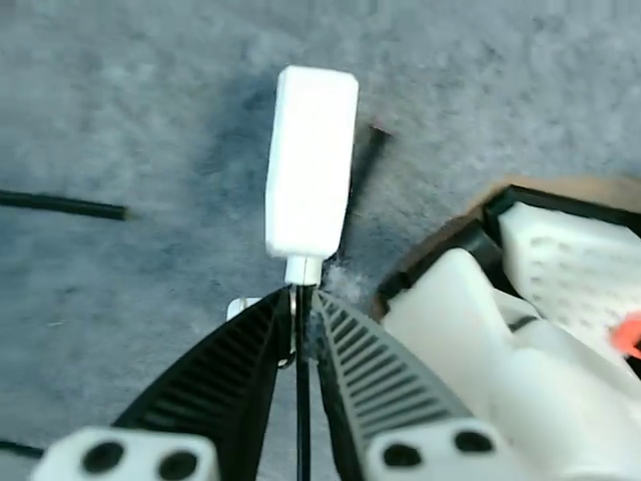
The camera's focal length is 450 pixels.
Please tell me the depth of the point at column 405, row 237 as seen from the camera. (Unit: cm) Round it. 17 cm.
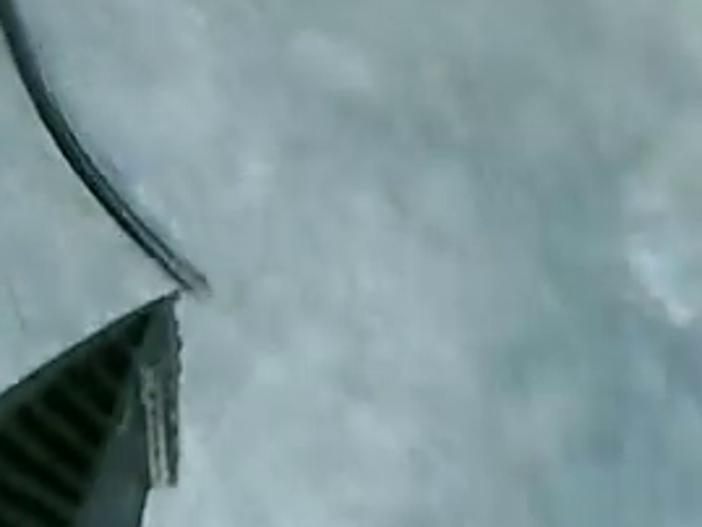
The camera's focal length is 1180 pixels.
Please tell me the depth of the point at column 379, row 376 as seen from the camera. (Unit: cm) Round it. 28 cm.
